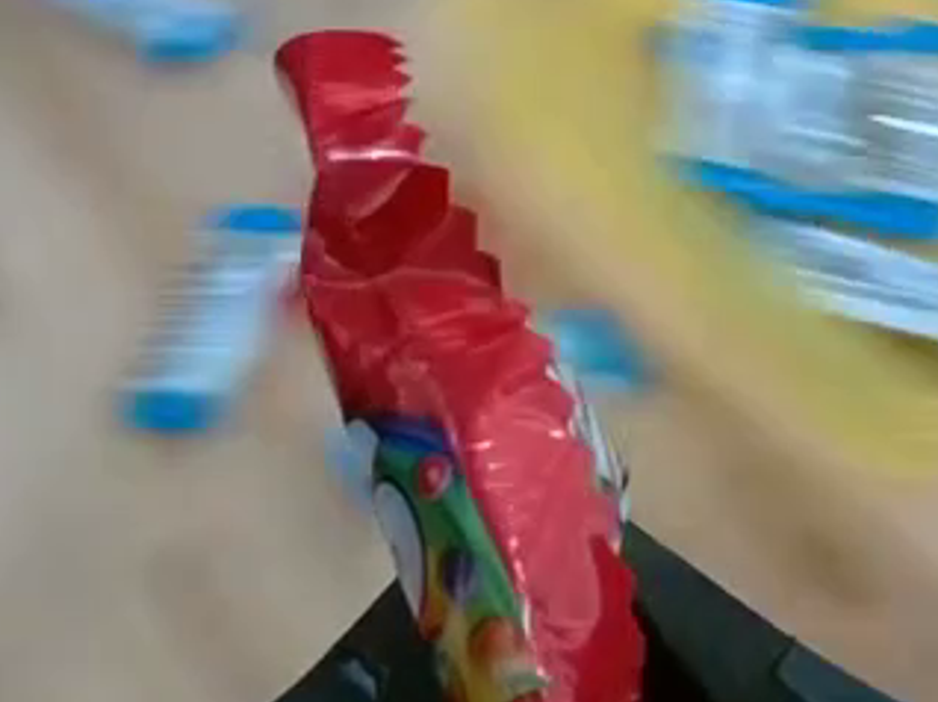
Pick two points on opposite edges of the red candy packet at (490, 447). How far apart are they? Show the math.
Physical span ≈ 1.8 cm
Endpoints: (373, 488), (582, 416)
Span in pixels = √((582 - 373)² + (488 - 416)²) = 221 px
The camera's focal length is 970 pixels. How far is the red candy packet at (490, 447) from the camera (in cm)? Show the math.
Distance from the camera = focal length × physical span / span in pixels = 970 × 1.8 / 221 = 7.9 cm
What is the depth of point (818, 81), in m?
0.348
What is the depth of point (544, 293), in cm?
33.6
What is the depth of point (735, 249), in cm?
33.2
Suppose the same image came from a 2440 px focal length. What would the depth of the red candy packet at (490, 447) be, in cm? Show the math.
Distance from the camera = focal length × physical span / span in pixels = 2440 × 1.8 / 221 = 19.9 cm
